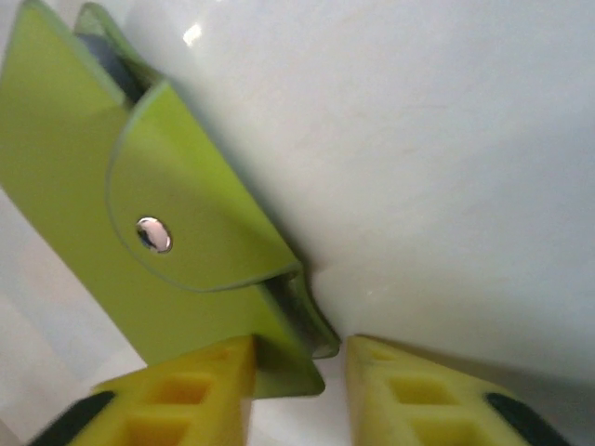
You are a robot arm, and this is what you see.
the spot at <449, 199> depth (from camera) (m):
0.065
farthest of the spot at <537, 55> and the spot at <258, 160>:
spot at <258, 160>
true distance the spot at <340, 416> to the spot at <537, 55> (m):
0.108
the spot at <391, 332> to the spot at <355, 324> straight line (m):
0.009
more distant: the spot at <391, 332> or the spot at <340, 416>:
spot at <340, 416>
